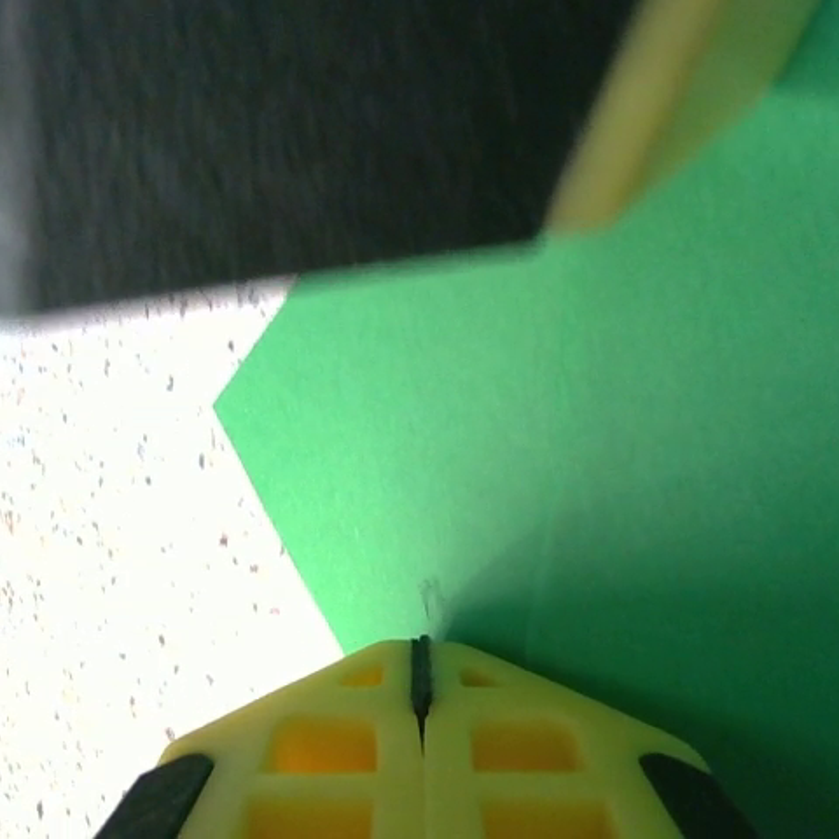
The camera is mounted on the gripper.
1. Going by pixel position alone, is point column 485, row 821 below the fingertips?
yes
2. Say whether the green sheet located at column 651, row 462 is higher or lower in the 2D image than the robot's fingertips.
higher
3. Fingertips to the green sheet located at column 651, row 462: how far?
around 4 centimeters
